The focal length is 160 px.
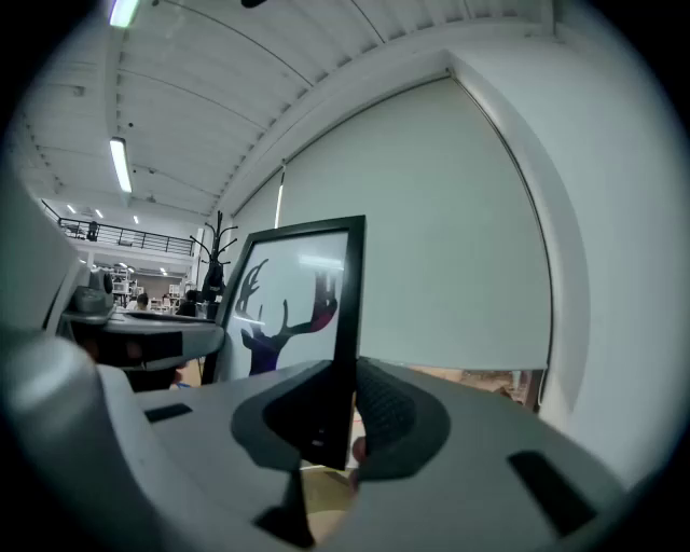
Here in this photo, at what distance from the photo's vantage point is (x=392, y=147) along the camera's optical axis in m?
0.822

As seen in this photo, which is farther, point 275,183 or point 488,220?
point 275,183

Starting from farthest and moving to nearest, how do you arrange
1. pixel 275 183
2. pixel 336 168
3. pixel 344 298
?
pixel 275 183 > pixel 336 168 > pixel 344 298

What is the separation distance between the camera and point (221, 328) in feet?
0.463

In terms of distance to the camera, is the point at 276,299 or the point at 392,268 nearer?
the point at 276,299

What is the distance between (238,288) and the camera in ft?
0.512

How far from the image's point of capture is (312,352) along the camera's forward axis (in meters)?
0.120

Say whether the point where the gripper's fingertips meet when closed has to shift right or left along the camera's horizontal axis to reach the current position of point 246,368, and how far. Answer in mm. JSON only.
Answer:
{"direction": "left", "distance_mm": 85}

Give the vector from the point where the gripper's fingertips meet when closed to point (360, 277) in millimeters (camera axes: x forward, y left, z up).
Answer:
(25, -18, 53)

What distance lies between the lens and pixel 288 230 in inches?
6.43

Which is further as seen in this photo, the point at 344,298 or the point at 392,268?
the point at 392,268

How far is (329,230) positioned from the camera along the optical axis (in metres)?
0.152

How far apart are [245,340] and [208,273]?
1.176 m

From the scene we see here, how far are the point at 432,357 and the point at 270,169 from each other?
7.667 ft

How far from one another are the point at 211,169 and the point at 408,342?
3.094 meters

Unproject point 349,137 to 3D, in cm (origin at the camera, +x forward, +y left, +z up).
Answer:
(105.1, -2.4, 109.9)

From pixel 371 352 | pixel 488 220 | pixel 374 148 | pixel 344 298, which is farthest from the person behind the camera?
pixel 374 148

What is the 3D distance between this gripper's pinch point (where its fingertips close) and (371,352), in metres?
0.737

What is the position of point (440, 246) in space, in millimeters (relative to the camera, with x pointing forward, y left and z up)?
(638, -401, 133)

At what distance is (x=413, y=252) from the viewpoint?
0.705 meters

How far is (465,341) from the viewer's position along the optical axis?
0.536 meters

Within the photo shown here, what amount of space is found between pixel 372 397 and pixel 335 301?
0.240 ft

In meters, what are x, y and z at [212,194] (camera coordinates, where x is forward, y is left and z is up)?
(2.194, 2.333, 1.445)

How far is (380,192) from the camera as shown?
2.762 feet

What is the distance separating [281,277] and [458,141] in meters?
1.053

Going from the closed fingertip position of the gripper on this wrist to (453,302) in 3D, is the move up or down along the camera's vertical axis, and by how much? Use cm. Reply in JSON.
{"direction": "down", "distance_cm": 4.7}

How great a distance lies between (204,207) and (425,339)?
3905 mm
